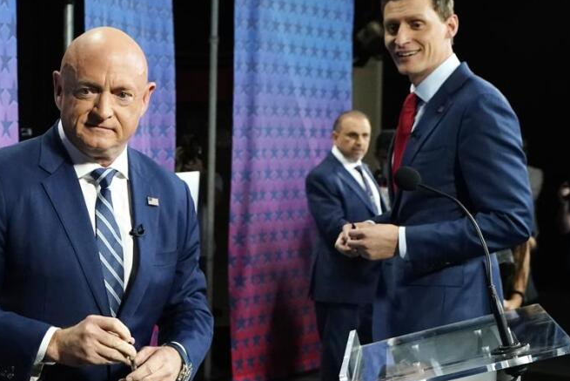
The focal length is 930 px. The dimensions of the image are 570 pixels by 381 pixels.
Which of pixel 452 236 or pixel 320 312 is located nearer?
pixel 452 236

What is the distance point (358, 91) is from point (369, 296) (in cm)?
476

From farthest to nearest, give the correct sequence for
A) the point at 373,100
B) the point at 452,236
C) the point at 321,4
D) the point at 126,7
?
1. the point at 373,100
2. the point at 321,4
3. the point at 126,7
4. the point at 452,236

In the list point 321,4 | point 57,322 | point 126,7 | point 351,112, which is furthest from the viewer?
point 321,4

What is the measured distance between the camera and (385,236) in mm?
2365

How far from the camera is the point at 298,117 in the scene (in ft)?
19.5

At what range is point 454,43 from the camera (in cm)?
917

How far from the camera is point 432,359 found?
187 centimetres

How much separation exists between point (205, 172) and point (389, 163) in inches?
147

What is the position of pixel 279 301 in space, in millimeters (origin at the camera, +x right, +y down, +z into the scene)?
(-33, 700, 5900)

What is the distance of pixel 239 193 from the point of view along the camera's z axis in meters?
5.57

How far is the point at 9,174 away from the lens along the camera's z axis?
1806 millimetres

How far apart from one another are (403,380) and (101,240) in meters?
0.65

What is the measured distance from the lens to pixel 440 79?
98.1 inches

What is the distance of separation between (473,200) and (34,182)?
1.11 meters

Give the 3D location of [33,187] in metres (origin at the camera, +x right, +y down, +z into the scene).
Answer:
(-0.49, -0.01, 1.82)

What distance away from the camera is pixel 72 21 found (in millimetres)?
3825

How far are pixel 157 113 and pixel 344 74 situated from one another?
2.05 meters

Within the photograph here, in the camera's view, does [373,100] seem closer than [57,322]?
No

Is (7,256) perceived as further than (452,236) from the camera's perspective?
No

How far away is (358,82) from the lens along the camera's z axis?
9.19 meters

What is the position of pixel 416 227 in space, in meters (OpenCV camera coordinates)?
(0.33, 0.09, 2.36)

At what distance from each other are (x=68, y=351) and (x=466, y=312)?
113 cm
